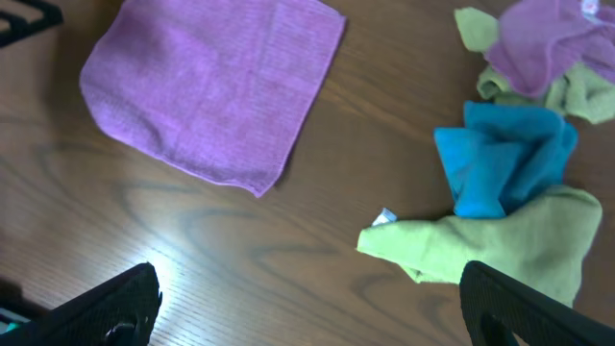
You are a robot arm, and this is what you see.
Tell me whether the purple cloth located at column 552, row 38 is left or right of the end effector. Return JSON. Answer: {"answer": "right"}
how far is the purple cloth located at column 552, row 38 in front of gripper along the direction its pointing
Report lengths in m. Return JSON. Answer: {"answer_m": 0.322}
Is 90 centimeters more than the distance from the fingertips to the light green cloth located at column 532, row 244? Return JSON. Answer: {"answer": true}
